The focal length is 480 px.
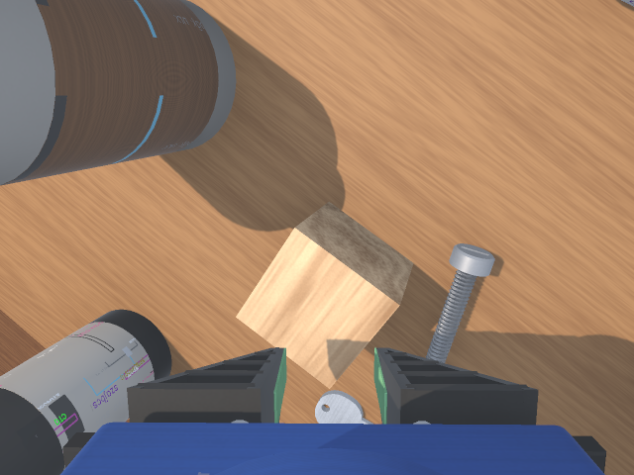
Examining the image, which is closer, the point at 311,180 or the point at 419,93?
the point at 419,93

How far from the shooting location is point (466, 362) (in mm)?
198

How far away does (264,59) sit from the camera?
18.8 cm

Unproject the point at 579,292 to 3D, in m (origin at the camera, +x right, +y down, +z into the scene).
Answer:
(0.097, 0.020, 0.178)

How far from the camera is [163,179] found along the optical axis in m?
0.216

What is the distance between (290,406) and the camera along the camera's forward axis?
0.230 metres

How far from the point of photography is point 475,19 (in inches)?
6.43

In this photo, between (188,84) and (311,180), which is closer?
(188,84)

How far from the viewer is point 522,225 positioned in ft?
0.581

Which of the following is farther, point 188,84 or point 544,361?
point 544,361

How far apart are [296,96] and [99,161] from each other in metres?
0.079

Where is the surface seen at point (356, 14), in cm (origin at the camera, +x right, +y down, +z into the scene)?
(1.4, -8.1, 17.4)

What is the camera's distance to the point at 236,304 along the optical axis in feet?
0.733

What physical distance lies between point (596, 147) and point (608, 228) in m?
0.029

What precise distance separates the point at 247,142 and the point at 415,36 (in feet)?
0.253

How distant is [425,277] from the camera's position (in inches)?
7.62

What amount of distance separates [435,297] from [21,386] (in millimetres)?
163
